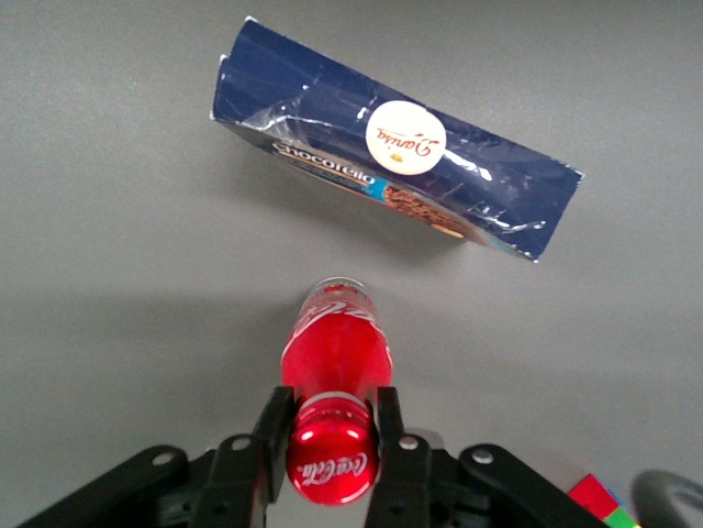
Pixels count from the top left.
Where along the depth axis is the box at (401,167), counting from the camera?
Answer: 17.4 centimetres
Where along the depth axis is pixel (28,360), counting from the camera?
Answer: 30.4 centimetres
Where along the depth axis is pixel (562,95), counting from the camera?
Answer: 28.9 centimetres
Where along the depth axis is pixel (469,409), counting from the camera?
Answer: 31.6 centimetres
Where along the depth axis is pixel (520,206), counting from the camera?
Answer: 17.7 centimetres
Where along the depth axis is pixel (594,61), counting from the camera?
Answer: 28.7 centimetres
